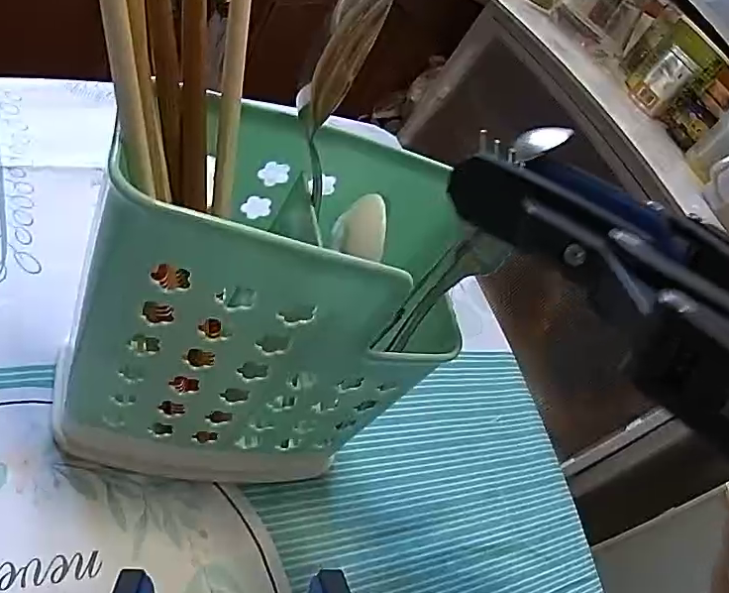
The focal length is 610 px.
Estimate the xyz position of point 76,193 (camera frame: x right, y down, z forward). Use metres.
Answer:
(-0.163, -0.066, 0.328)

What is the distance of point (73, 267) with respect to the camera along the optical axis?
295 millimetres

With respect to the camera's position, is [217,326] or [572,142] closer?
[217,326]

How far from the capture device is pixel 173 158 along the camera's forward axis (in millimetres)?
168

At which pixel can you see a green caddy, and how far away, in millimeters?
(228, 380), 197 millimeters

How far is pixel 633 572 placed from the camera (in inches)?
26.39

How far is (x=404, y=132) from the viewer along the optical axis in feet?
3.395

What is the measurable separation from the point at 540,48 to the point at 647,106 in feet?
0.697

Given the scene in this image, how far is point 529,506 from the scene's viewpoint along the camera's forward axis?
0.362 meters

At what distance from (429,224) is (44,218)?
0.706 ft

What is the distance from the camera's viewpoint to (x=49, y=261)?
0.290 metres

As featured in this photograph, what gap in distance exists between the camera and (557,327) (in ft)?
2.605

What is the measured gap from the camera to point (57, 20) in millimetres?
642

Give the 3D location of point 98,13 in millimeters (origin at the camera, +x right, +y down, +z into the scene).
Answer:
(-304, -377, 666)

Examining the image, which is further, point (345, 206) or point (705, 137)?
point (705, 137)

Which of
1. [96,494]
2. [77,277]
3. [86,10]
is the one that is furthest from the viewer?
[86,10]

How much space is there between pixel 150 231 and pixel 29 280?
17.1 cm
